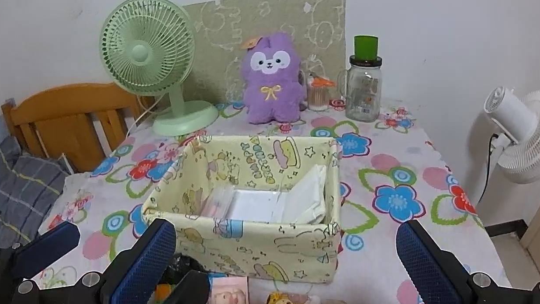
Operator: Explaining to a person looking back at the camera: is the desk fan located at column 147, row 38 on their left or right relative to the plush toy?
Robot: right
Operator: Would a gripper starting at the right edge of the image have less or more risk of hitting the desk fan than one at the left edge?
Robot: less
